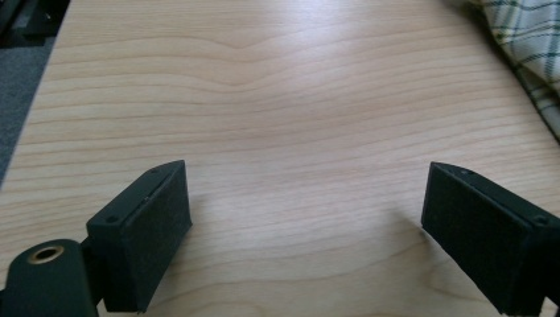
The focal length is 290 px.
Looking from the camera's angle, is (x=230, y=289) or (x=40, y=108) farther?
(x=40, y=108)

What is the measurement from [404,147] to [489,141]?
0.037 metres

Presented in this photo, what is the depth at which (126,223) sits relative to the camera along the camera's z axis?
6.0cm

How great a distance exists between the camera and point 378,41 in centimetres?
15.0

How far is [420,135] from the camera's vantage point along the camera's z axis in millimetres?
121

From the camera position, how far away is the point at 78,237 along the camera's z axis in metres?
0.097

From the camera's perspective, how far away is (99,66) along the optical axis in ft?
0.448

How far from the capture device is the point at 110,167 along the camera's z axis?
110 mm

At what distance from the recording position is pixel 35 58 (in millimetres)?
1050

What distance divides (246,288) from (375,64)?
11.7 centimetres

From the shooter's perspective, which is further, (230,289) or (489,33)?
(489,33)

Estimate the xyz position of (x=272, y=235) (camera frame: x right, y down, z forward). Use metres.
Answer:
(-0.003, 0.027, 0.099)

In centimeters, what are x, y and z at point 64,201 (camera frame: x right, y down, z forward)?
(-7.9, 1.6, 10.3)

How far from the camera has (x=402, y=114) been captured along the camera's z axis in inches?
4.97

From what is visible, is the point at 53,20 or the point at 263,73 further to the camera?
the point at 53,20

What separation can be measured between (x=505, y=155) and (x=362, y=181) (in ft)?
0.205

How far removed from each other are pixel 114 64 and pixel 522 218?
0.534 feet

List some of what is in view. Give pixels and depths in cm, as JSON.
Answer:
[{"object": "cloth", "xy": [527, 40], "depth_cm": 13.1}]
